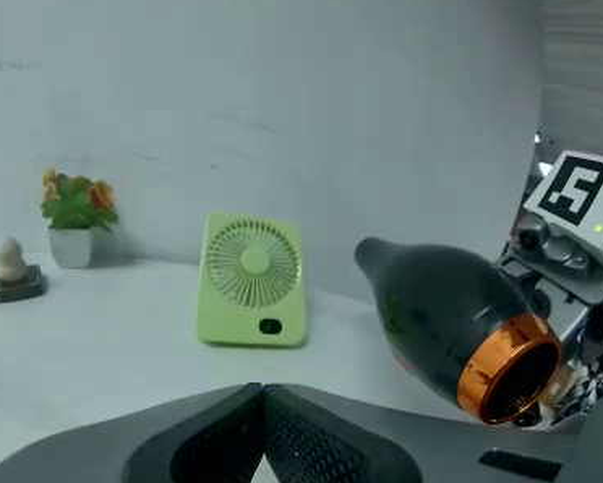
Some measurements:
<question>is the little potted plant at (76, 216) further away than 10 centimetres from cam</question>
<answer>yep</answer>
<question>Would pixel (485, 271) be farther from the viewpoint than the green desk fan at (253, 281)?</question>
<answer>nope</answer>
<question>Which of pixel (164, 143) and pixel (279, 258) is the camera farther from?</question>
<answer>pixel (164, 143)</answer>
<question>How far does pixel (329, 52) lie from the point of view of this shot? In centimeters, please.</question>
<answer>44.0</answer>
